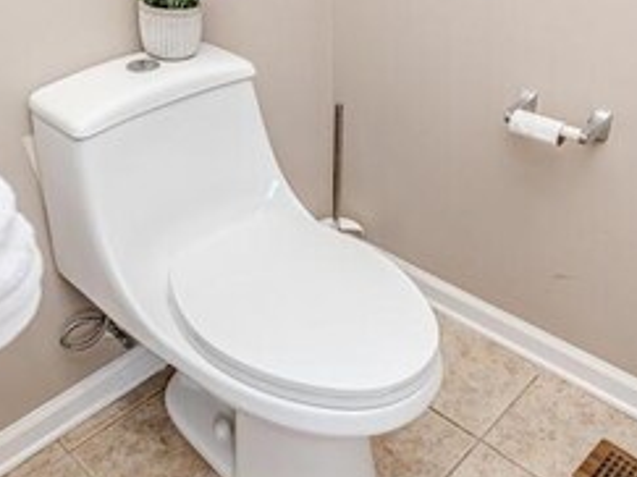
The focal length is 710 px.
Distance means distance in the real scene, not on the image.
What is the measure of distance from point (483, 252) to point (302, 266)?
0.57 metres

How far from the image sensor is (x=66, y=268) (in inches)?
51.4

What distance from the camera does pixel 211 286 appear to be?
119cm

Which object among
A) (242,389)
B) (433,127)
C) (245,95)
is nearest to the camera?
(242,389)

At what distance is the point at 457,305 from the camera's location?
175 centimetres

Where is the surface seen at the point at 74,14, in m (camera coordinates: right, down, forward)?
(-0.41, -0.38, 1.17)

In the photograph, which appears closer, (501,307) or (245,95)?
(245,95)

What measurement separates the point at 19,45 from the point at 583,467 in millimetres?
1291

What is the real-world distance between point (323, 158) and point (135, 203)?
708 mm

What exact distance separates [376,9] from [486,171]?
44 centimetres

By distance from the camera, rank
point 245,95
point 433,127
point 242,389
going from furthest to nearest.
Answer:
point 433,127, point 245,95, point 242,389

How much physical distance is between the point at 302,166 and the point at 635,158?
0.77 meters

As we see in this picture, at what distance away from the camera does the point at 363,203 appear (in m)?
1.86

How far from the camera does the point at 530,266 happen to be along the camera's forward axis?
5.13 ft

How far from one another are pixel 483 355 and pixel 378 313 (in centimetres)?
62

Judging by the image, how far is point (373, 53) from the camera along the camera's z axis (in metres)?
1.63

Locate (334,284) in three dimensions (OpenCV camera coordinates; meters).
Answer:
(0.03, 0.08, 1.20)

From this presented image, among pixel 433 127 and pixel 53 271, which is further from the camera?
pixel 433 127

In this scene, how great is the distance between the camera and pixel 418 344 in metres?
1.10

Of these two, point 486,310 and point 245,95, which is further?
point 486,310

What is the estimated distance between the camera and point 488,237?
63.4 inches

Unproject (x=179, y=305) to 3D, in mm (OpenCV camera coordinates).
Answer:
(-227, 107, 1157)

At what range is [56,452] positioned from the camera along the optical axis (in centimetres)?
144
